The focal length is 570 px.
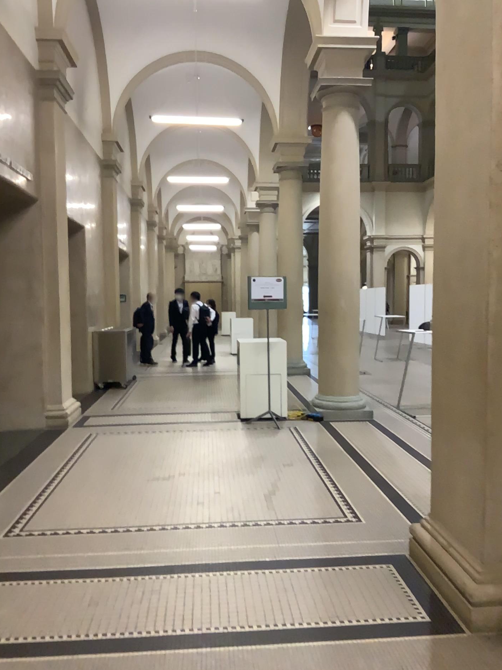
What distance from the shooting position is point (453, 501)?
288 cm

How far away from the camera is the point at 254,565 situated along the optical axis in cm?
330

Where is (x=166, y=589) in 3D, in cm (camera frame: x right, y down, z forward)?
(-45, 135, 303)

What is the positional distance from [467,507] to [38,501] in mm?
3029

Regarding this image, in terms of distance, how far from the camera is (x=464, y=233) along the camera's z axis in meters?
2.81

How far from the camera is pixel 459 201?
281cm

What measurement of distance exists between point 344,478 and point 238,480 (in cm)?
87

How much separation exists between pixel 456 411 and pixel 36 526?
283cm

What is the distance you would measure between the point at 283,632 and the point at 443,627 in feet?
2.46

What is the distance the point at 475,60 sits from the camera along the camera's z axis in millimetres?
2634

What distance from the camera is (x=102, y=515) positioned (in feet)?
13.2

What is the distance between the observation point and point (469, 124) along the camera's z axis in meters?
2.70

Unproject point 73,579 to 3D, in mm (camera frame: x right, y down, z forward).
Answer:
(-983, 1352, 3164)

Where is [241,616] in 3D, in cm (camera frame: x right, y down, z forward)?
(-5, 136, 277)

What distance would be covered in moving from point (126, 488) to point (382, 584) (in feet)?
7.19

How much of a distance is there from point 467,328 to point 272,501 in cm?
210

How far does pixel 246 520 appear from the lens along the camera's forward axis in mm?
3935

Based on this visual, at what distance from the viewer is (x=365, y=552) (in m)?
3.46
